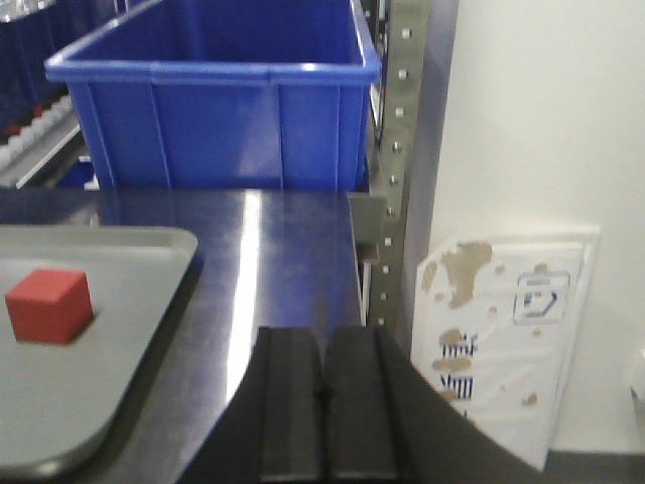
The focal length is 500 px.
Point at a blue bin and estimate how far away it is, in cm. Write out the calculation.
Pixel: (198, 93)
Endpoints: (72, 95), (367, 95)
Apparent size = 367 − 72 = 295 px
Real size ≈ 31.5 cm
Depth = focal length × real size ÷ apparent size = 500 × 31.5 ÷ 295 = 53.4 cm
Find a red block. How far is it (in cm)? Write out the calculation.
Pixel: (47, 305)
Endpoints: (48, 268), (48, 342)
Apparent size = 342 − 268 = 74 px
Real size ≈ 4.8 cm
Depth = focal length × real size ÷ apparent size = 500 × 4.8 ÷ 74 = 32.4 cm
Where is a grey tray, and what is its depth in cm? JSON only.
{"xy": [61, 392], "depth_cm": 28.5}
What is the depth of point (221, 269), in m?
0.42
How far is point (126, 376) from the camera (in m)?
0.30
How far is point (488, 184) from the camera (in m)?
0.82
